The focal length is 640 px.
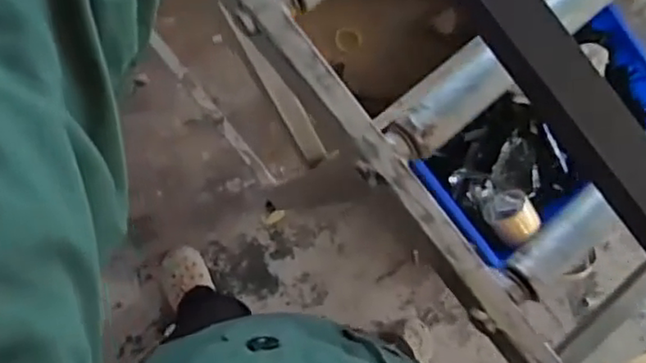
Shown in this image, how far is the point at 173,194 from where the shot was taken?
1.411 metres

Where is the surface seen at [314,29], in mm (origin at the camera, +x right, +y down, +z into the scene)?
(-17, -332, 1419)

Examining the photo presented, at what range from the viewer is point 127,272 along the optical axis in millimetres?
1373

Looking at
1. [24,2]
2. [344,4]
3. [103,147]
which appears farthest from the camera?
[344,4]

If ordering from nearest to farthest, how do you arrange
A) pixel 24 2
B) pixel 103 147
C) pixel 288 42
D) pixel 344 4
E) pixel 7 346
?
pixel 7 346
pixel 24 2
pixel 103 147
pixel 288 42
pixel 344 4

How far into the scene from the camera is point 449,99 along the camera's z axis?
1.632 ft

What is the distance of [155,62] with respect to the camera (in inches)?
55.76

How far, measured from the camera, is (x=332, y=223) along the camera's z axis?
4.746ft

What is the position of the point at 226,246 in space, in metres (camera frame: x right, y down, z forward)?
(-0.212, 0.145, 1.416)

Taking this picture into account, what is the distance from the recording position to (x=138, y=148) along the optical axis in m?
1.383

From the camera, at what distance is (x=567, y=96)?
16.41 inches

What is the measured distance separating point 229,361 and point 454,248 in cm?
27.8

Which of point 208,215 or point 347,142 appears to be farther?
point 208,215

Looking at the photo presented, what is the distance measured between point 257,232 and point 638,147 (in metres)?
1.061

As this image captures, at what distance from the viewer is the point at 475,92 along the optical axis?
19.68 inches

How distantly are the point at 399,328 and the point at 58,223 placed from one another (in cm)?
129.3

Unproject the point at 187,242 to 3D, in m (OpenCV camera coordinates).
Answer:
(-0.297, 0.137, 1.413)

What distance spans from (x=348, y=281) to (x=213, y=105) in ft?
1.654

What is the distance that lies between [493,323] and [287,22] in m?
0.285

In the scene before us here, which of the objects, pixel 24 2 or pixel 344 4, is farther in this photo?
pixel 344 4

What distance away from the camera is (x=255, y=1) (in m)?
0.484

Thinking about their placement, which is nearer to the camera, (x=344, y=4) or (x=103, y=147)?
(x=103, y=147)

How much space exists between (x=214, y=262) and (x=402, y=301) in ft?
1.434
